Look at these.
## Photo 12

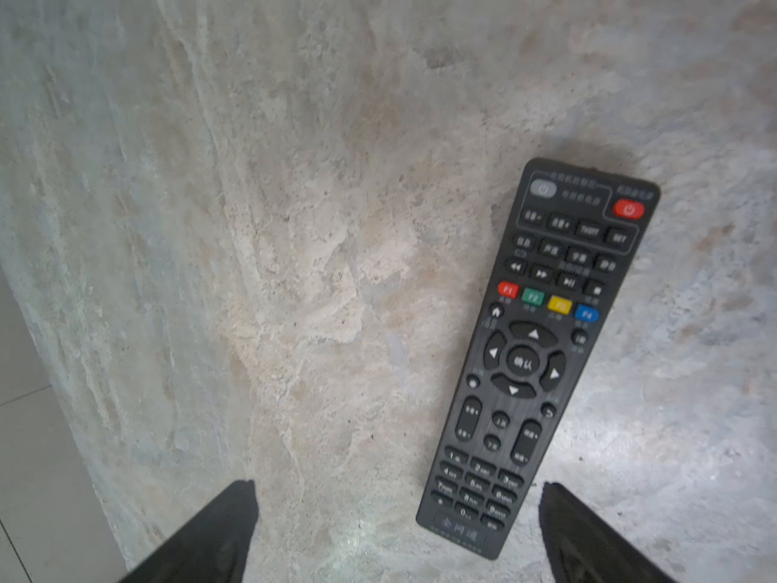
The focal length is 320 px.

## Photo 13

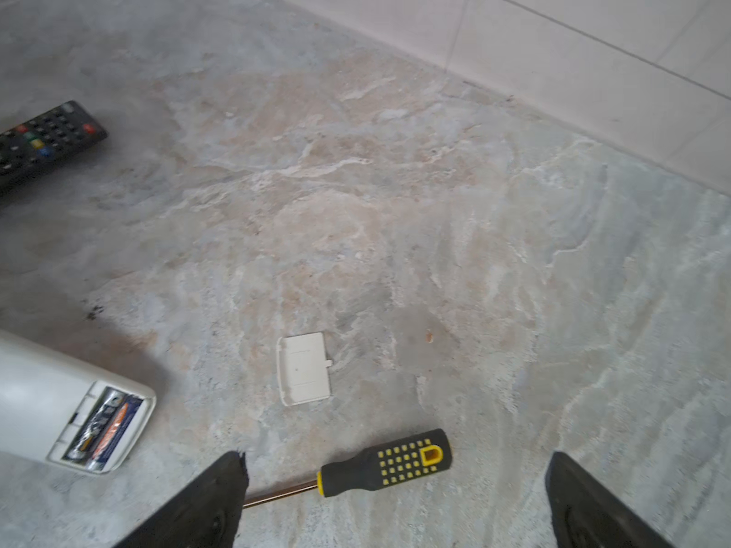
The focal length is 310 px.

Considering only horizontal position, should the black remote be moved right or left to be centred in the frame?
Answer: right
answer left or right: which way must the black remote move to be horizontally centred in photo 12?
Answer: left
